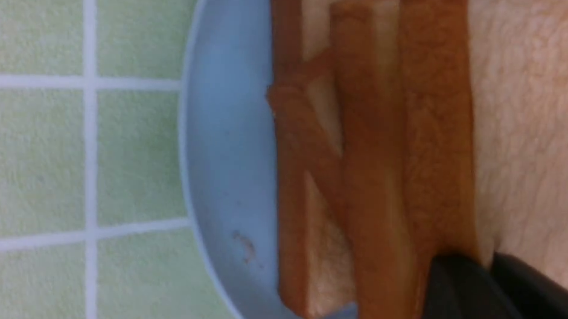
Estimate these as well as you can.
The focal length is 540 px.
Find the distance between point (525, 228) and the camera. Approx. 11.9 centimetres.
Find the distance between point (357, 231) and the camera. Approx. 13.2 centimetres.
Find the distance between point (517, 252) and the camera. Approx. 11.9 centimetres.
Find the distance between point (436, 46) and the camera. Approx. 10.4 centimetres.
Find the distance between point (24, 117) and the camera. Approx. 12.9 centimetres.
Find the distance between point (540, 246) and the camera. Approx. 12.4 centimetres.
